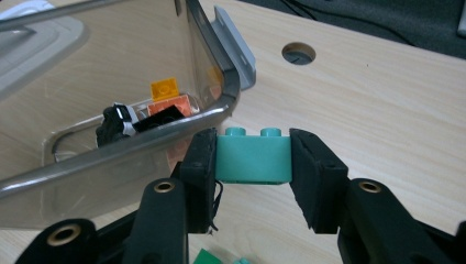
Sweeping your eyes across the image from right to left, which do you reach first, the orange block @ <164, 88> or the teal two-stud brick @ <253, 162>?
the teal two-stud brick
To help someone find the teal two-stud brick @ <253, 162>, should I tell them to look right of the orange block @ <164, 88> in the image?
yes
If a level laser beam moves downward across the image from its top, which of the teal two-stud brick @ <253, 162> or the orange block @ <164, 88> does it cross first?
the orange block
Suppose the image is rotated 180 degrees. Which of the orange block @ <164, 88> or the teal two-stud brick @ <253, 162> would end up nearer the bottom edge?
the orange block
